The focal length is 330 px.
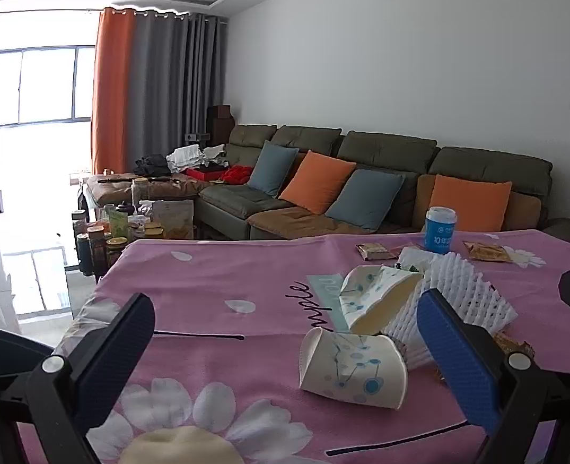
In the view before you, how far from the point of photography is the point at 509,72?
132.7 cm

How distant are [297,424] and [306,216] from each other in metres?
1.65

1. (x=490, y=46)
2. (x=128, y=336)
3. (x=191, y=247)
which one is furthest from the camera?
(x=490, y=46)

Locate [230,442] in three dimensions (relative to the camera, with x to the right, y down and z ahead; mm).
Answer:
(-35, 138, 177)

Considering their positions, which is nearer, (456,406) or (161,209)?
(456,406)

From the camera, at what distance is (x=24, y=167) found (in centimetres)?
323.3

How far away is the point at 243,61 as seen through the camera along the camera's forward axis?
332.3 centimetres

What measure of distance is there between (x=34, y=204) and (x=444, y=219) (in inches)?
166.02

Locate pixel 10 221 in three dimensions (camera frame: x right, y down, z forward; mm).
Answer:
(-2883, -22, 2520)

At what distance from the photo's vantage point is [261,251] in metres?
0.51

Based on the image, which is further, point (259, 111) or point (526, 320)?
point (259, 111)

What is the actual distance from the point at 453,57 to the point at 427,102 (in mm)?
350

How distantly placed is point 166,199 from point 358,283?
223.6 cm

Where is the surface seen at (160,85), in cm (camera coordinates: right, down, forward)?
(-143.8, -165.8, 327.3)

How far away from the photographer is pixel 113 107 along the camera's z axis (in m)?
3.03

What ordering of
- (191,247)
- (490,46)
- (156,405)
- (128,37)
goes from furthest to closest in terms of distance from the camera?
(128,37) > (490,46) > (191,247) > (156,405)

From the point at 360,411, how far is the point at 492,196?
1388 mm

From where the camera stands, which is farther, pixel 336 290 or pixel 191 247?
pixel 191 247

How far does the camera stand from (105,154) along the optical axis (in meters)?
3.16

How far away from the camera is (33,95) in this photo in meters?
3.10

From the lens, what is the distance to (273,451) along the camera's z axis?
0.569 ft

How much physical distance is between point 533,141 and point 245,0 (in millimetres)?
3112

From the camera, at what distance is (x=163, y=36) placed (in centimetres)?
308.6
